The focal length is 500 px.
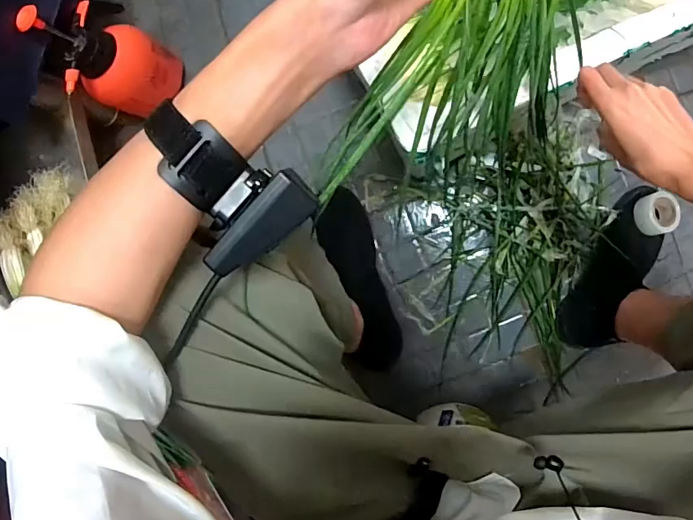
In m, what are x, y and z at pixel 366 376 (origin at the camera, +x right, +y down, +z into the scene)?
(0.030, 0.194, 0.823)

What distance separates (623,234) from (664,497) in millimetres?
459

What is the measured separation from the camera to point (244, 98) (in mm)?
237

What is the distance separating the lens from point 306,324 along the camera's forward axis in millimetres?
425

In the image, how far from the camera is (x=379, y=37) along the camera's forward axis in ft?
0.832

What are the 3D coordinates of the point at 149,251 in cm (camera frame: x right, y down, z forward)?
(-10.2, -0.4, 24.3)

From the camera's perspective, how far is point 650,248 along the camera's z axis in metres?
0.688

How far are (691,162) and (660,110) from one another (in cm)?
5.4

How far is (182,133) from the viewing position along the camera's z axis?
23.5 centimetres

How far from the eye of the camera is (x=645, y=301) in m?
0.543

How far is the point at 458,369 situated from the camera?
31.58 inches

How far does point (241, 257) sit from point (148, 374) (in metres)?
0.087

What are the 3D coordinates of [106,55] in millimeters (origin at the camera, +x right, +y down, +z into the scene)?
(-379, -301, 657)

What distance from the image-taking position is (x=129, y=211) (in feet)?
0.758

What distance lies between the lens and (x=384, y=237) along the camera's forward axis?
80.2 cm
